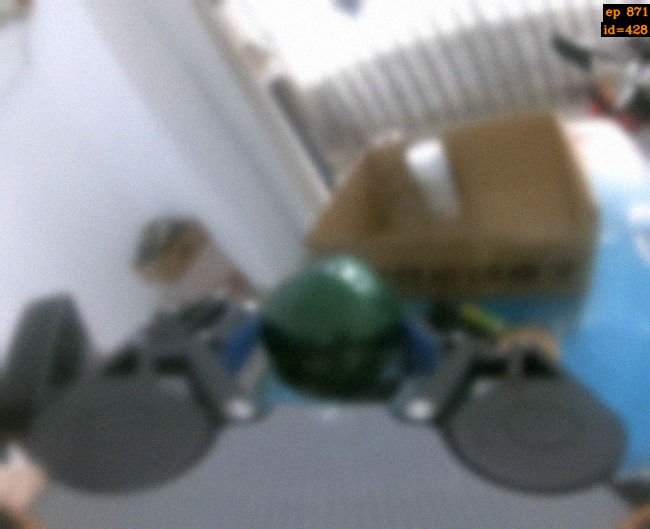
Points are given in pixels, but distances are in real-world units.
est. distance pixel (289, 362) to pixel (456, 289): 23.7 centimetres
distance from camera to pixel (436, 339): 9.9 centimetres
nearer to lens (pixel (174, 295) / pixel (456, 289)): Pixel (456, 289)
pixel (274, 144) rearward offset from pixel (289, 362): 104.9 centimetres
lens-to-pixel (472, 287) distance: 29.2 centimetres
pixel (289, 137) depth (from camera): 125.2 centimetres
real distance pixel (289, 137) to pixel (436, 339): 128.5 centimetres
